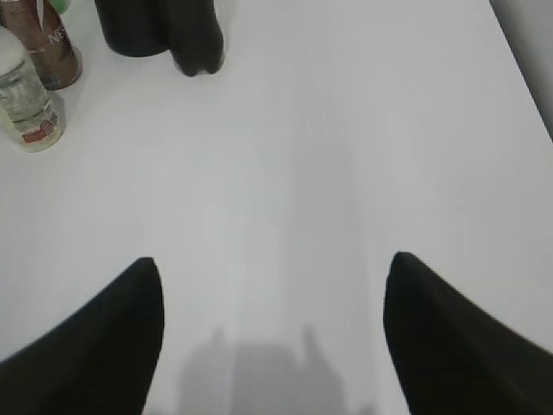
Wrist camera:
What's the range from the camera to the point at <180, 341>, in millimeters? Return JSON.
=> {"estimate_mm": 353}
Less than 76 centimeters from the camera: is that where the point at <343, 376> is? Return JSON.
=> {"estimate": true}
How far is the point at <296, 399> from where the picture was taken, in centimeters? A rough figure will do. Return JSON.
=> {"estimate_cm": 33}
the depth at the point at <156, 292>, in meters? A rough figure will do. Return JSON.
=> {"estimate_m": 0.11}
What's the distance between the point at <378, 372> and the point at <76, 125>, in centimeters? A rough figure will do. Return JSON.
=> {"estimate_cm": 38}
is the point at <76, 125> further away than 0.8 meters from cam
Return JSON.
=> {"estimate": false}
